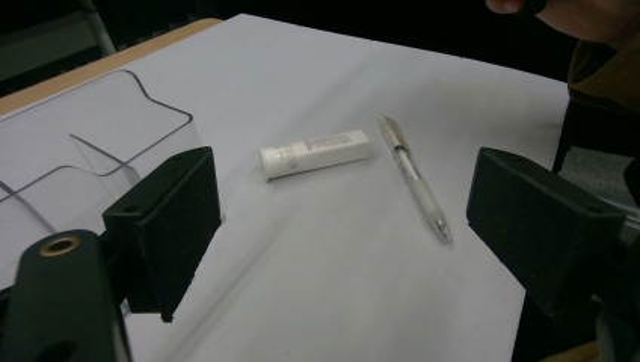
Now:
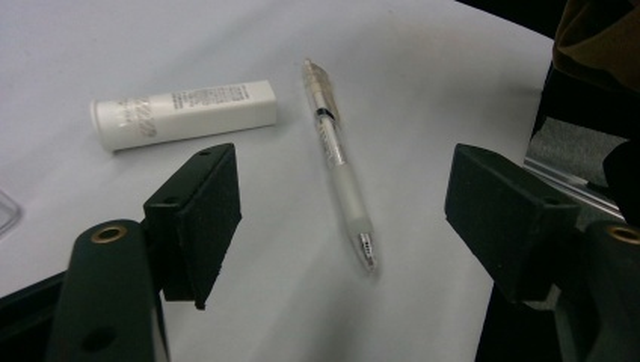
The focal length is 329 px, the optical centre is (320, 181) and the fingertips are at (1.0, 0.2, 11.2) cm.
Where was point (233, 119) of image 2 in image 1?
[342, 155]
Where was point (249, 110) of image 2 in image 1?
[352, 149]
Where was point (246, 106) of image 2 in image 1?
[350, 146]
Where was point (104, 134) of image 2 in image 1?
[267, 167]
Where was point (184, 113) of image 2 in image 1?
[313, 153]
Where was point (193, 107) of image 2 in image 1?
[318, 149]
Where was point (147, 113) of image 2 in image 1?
[292, 154]
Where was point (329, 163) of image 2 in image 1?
[408, 180]
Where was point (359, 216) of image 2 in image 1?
[434, 210]
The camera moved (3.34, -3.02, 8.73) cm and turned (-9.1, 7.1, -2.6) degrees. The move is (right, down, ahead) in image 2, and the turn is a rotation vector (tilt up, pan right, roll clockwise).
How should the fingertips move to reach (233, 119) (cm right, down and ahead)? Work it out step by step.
Same point in image 1: (342, 155)
Lens distortion: small
Without the rotation = (342, 155) rotated by (9.1, -7.1, 2.6) degrees = (304, 101)
Parallax in x = 304 - 233 = 71 px
Pixels from centre = 304 - 320 = -16 px
Depth = (focal length * move right - pixels from centre * move ahead) / parallax = (329 * 3.34 - (-16) * 8.73) / 71 = (1098.86 - (-139.68)) / 71 = 1238.54 / 71 = 17.4 cm
Right of the camera = (x - centre x) * depth / focal length = (233 - 320) * 17.4 / 329 = -4.6 cm
Down from the camera = (y - centre y) * depth / focal length = (119 - 181) * 17.4 / 329 = -3.3 cm
Offset = (right, down, depth) - fingertips = (-4.6, -3.3, 17.4) - (1.0, 0.2, 11.2) = (-5.6, -3.5, 6.2) cm
Would the fingertips close on that exact spot? no
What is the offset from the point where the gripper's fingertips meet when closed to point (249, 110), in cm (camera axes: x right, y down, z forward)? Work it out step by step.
Same point in image 1: (352, 149)
Lens distortion: small
Without the rotation = (352, 149) rotated by (9.1, -7.1, 2.6) degrees = (314, 96)
Parallax in x = 314 - 249 = 65 px
Pixels from centre = 314 - 320 = -6 px
Depth = (focal length * move right - pixels from centre * move ahead) / parallax = (329 * 3.34 - (-6) * 8.73) / 65 = (1098.86 - (-52.38)) / 65 = 1151.24 / 65 = 17.7 cm
Right of the camera = (x - centre x) * depth / focal length = (249 - 320) * 17.7 / 329 = -3.8 cm
Down from the camera = (y - centre y) * depth / focal length = (110 - 181) * 17.7 / 329 = -3.8 cm
Offset = (right, down, depth) - fingertips = (-3.8, -3.8, 17.7) - (1.0, 0.2, 11.2) = (-4.8, -4.0, 6.5) cm
Would the fingertips close on that exact spot? no
